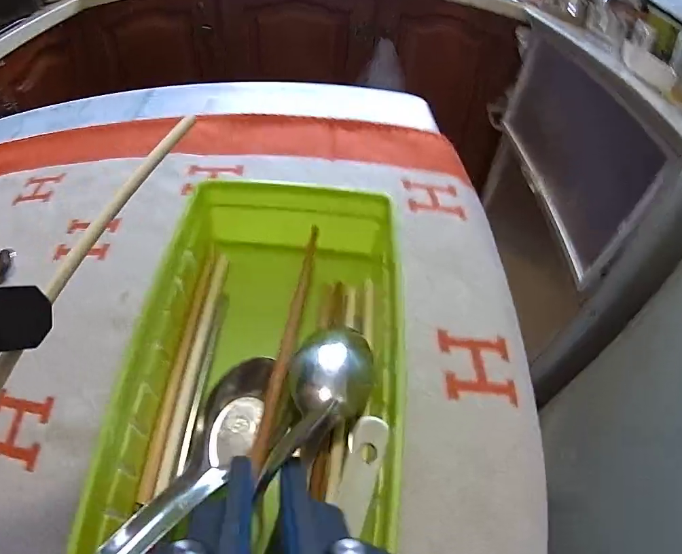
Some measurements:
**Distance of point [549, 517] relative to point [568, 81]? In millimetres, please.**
About 809 mm

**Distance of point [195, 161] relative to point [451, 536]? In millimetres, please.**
About 330 mm

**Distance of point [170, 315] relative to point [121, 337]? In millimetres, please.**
About 47 mm

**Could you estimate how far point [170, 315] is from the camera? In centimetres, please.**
About 19.5 cm

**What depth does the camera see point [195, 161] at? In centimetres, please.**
About 33.4 cm

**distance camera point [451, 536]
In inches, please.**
About 6.4 in

